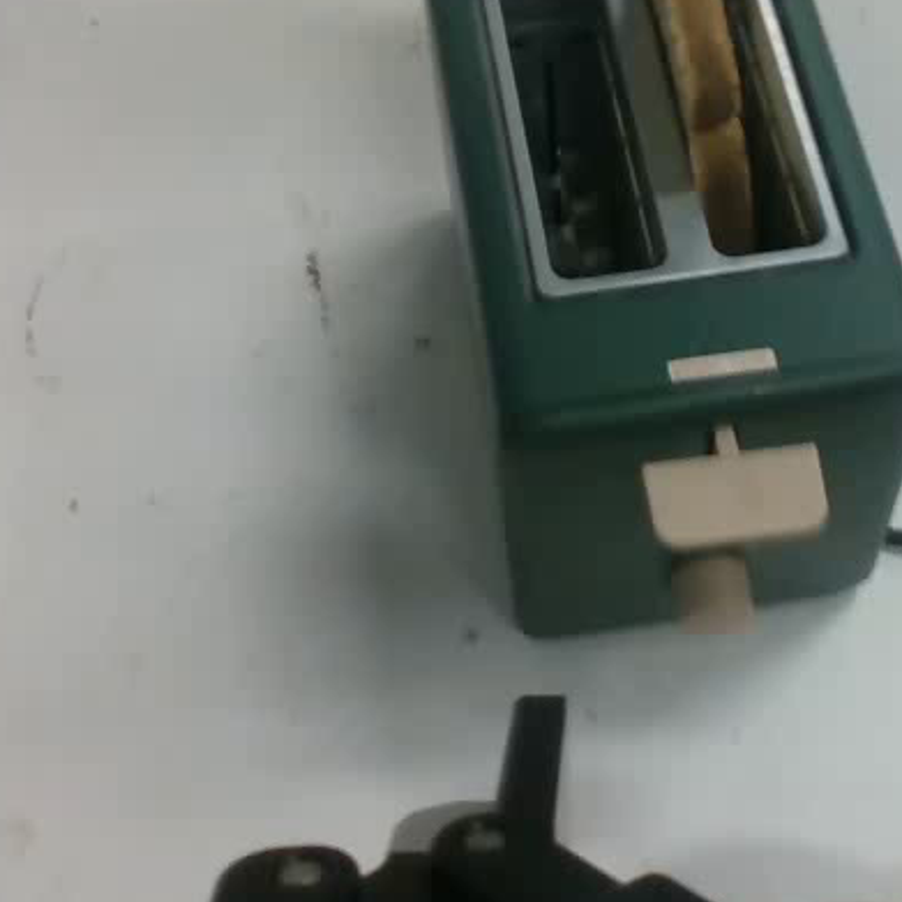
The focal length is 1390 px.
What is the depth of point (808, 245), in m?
0.429
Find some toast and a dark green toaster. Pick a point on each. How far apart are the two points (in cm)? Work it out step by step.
Toast: at (695, 47), depth ≈ 39.4 cm
Dark green toaster: at (681, 326), depth ≈ 39.6 cm
Gap in the image plane ≈ 7.8 cm
Depth gap = 39.6 - 39.4 = 0.2 cm
Straight-line distance = √(gap in the image plane² + depth gap²) = √(7.8² + 0.2²) = 7.8 cm
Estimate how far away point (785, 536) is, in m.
0.389
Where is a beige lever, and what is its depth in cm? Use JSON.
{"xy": [739, 497], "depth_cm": 38.9}
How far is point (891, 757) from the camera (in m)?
0.502
